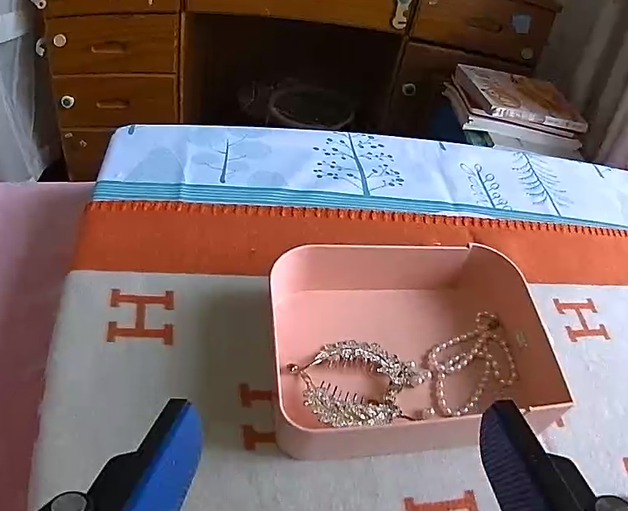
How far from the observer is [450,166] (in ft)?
1.596

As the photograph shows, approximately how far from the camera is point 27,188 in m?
0.557

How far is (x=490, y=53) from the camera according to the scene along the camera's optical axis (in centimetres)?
103.3

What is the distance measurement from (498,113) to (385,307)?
2.046 feet

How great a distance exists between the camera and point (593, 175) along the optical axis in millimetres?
535

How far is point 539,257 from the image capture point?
0.411m

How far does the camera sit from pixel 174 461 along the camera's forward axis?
0.096 metres

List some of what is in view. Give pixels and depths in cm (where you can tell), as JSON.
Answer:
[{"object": "crystal comb", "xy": [359, 381], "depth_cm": 30.5}, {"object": "pink box", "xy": [294, 279], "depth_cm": 33.4}, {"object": "pearl necklace", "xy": [471, 369]}]

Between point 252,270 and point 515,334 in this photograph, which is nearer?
point 515,334

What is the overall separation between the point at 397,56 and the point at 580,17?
445mm

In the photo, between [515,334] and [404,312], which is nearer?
[515,334]

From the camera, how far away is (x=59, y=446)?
248 mm

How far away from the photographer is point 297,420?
0.906 feet

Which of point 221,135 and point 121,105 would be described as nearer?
point 221,135

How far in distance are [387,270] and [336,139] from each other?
19.5 centimetres

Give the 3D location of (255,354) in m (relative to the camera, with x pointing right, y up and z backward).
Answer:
(-0.038, -0.063, -0.311)

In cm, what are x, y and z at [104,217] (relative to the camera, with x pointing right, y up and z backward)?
(-16.9, 3.2, -37.2)

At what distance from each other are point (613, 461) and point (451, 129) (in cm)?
79.4
